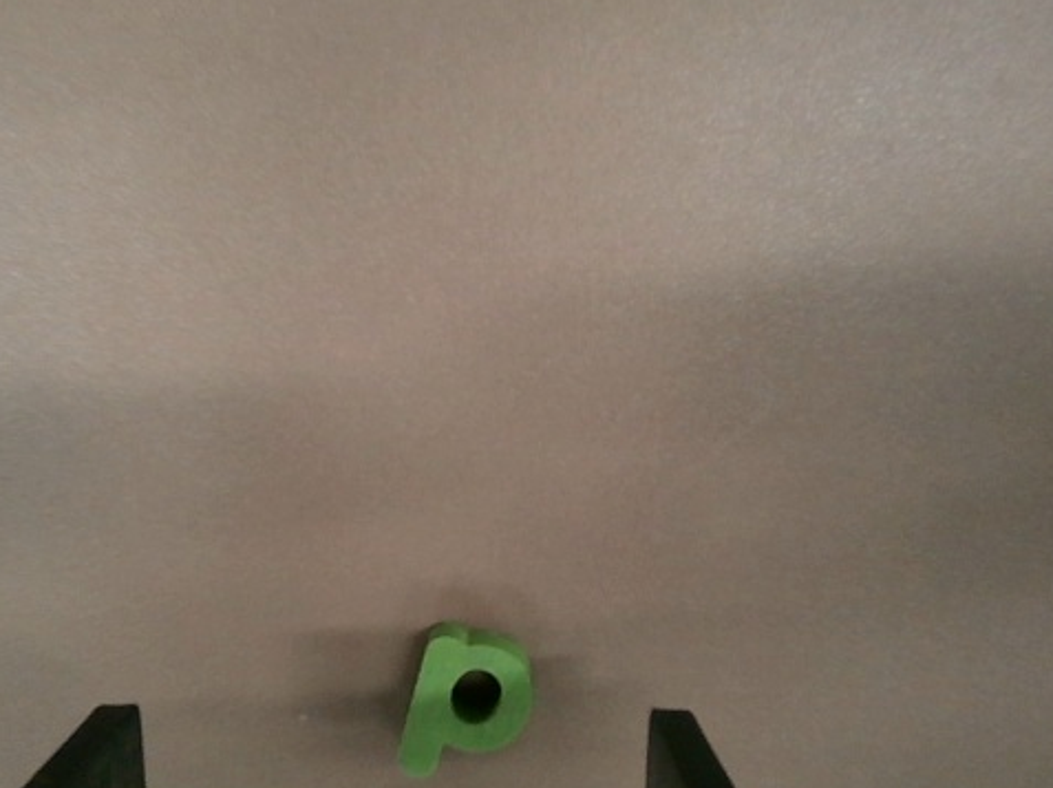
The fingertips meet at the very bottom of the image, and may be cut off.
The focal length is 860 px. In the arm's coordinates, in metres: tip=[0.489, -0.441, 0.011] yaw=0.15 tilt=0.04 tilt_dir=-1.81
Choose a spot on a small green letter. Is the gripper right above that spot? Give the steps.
Small green letter: at (473, 698)
Spot straight below the gripper: (399, 729)
Gap right in the image ≈ 0.016 m
Gap up in the image ≈ 0.004 m
Image right, in the arm's axes = (cos(yaw), sin(yaw)) = (cos(0.15), sin(0.15)) = (0.989, 0.149)
Image up, in the arm's axes = (-sin(yaw), cos(yaw)) = (-0.149, 0.989)
Move = gap right * image right + gap up * image up = 0.016 * (0.989, 0.149) + 0.004 * (-0.149, 0.989) = (0.015, 0.006) m
Target = tip + move = (0.489, -0.441) + (0.015, 0.006) = (0.504, -0.435) m
Length of the move = sqrt(0.015^2 + 0.006^2) = 0.016 m
Lined up (within 0.02 m)? 0.016 < 0.02, so yes
